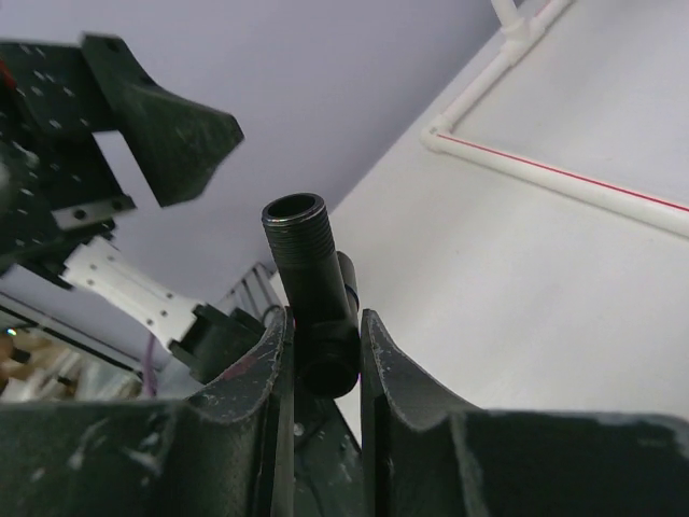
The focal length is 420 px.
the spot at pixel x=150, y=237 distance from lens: 71.3 centimetres.
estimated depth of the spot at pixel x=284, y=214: 12.9 centimetres.
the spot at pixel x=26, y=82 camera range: 20.0 centimetres.
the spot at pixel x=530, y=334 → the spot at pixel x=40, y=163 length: 37.1 centimetres.
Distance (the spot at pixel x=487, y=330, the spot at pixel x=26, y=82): 38.2 centimetres.
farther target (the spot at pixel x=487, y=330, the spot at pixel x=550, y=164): The spot at pixel x=550, y=164.
